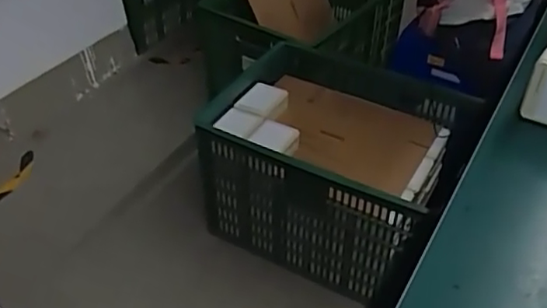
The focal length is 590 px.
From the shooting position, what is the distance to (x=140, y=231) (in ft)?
6.178

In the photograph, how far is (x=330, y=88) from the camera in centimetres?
182.6

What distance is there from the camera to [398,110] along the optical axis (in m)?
1.753

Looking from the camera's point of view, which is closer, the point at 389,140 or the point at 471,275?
the point at 471,275

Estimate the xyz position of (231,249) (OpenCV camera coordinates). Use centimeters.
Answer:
(-12.4, 28.0, 173.3)

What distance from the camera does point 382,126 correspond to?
171.7 cm

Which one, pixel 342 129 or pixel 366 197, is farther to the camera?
pixel 342 129

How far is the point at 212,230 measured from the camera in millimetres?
1757

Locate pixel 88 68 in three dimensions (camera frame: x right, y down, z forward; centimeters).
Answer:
(-74.3, -34.6, 237.8)

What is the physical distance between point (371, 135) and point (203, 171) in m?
0.516

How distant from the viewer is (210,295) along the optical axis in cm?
166.5

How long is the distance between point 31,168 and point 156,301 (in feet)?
2.285

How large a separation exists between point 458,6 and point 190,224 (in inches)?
39.16

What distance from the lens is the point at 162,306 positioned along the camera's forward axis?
1.726 metres

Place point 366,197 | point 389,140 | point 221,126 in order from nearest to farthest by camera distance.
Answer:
point 366,197 < point 221,126 < point 389,140

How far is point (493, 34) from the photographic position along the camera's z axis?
1.564 metres

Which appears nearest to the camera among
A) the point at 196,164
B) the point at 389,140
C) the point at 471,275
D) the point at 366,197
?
the point at 471,275

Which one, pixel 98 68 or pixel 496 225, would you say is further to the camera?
pixel 98 68

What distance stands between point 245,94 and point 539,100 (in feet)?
3.153

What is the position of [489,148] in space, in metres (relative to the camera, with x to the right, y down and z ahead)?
(0.327, -0.009, 0.895)

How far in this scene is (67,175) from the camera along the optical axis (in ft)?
7.043

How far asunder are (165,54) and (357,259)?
157.8cm

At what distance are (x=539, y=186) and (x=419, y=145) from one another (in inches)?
30.16
